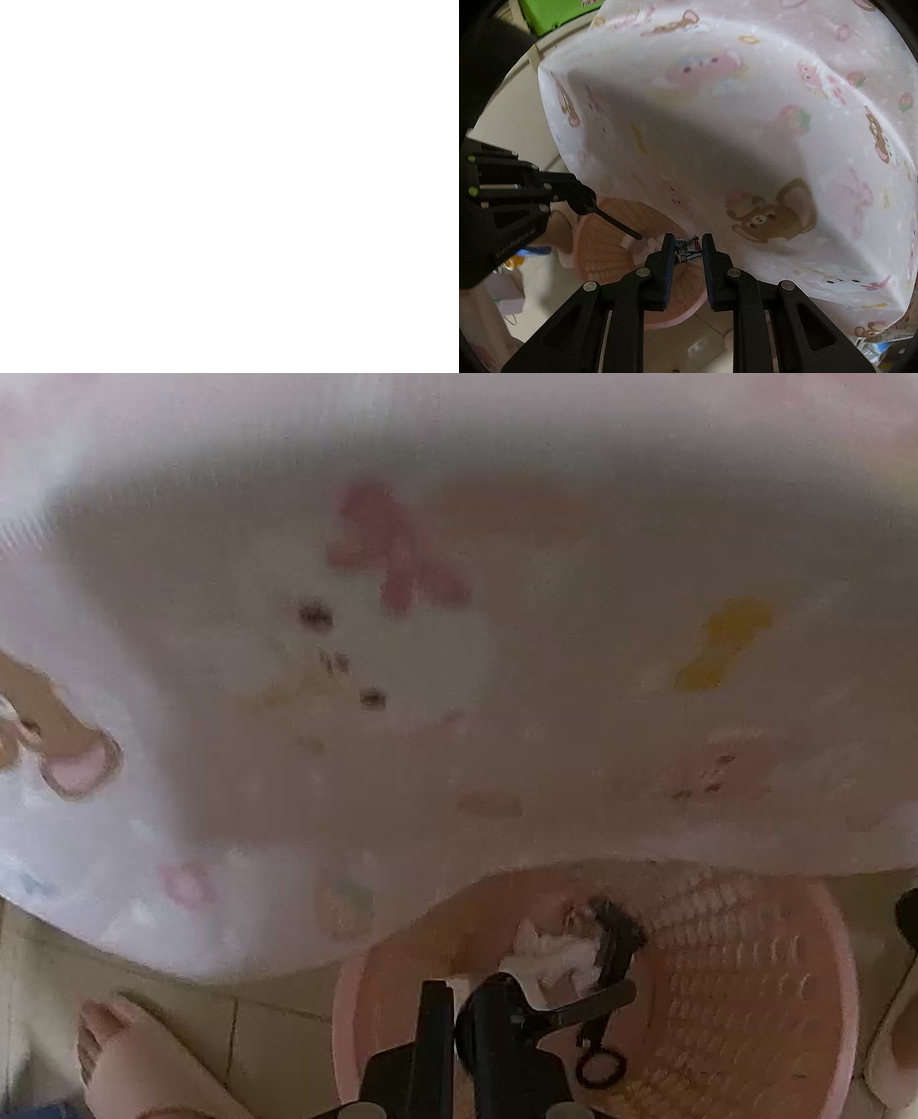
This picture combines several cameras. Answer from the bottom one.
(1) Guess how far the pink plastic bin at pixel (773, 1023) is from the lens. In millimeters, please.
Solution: 274 mm
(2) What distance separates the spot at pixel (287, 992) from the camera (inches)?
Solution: 17.1 in
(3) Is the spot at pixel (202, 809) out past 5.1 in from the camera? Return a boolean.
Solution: True
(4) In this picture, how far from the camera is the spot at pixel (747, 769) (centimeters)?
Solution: 15.9 cm
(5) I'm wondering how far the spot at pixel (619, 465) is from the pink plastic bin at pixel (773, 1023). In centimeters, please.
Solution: 31.8 cm
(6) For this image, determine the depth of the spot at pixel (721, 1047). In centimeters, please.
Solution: 31.8 cm
